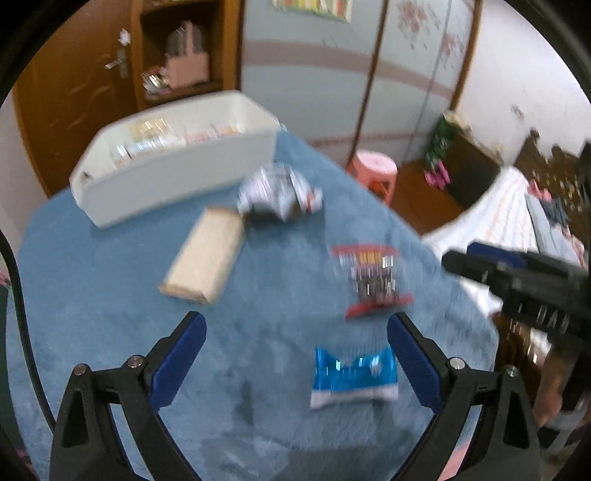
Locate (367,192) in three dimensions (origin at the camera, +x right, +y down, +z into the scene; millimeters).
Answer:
(117, -92, 339)

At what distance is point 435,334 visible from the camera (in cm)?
19.7

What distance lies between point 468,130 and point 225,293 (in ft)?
7.963

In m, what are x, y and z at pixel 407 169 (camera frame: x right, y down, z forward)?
(1.053, -0.753, 1.824)

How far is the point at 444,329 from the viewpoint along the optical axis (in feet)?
0.660

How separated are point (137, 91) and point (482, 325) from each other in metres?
1.634

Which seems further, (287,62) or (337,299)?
(287,62)

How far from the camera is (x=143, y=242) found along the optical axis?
0.785 feet

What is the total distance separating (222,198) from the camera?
11.71 inches

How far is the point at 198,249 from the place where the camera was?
225 mm

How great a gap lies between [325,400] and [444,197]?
6.737 ft

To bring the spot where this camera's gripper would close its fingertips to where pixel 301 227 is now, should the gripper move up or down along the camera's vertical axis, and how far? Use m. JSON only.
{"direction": "up", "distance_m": 0.063}

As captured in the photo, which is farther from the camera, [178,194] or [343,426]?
[178,194]

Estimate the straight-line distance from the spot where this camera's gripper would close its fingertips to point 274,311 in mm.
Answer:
80

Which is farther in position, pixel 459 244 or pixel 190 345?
pixel 459 244

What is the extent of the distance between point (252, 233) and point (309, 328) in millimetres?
127

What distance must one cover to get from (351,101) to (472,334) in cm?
123.4

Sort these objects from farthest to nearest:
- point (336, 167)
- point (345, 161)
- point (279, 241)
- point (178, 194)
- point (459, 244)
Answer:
point (345, 161), point (459, 244), point (336, 167), point (178, 194), point (279, 241)

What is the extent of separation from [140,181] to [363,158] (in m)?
1.192

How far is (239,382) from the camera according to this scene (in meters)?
0.162

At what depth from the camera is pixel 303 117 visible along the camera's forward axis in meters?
0.968

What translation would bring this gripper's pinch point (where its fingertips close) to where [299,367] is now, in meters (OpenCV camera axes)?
(0.005, 0.064, 0.045)

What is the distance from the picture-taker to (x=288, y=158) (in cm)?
38.0

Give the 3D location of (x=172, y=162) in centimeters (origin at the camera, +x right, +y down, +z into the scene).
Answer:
(-15.1, -11.0, 23.9)

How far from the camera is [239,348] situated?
0.181 m

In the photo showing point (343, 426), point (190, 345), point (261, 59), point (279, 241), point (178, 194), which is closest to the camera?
point (190, 345)

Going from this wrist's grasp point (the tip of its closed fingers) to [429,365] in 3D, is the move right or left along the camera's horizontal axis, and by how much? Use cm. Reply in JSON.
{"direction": "right", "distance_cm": 5.1}
